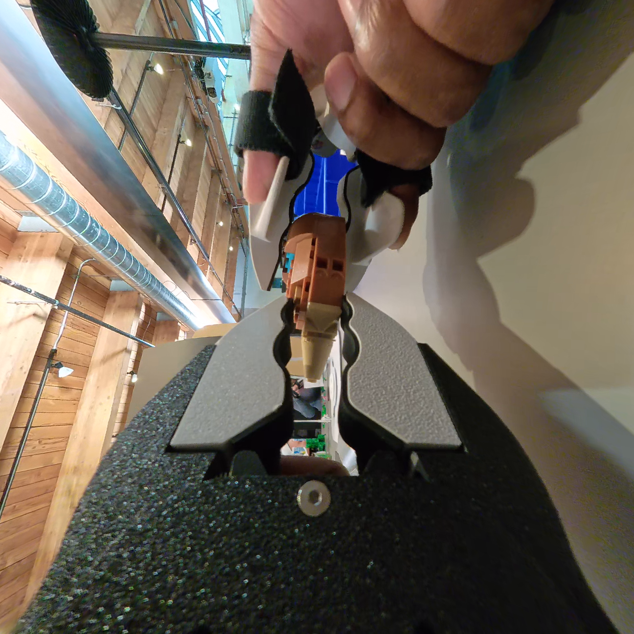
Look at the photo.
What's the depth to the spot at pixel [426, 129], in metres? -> The depth is 0.104 metres.
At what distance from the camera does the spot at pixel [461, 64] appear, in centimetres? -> Somewhere near 8.1 centimetres.
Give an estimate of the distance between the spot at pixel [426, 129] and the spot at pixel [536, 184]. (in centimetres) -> Roughly 4.7 centimetres in a straight line.
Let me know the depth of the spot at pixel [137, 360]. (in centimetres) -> Close to 419.1 centimetres.
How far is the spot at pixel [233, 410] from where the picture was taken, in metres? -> 0.071 metres, roughly.
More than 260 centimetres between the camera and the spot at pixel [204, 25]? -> Yes.
